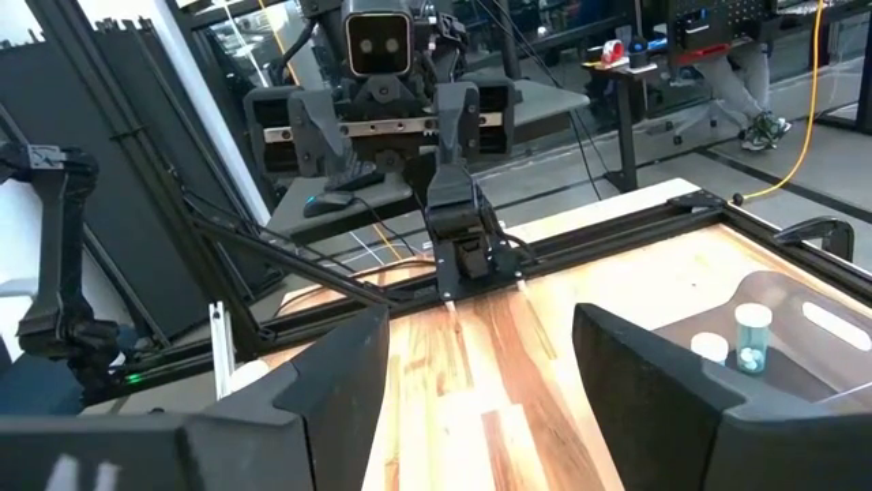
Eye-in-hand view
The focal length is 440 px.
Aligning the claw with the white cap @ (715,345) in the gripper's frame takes 21 centimeters to the right and 15 centimeters down.
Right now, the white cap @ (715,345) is 34 centimeters from the gripper tips.
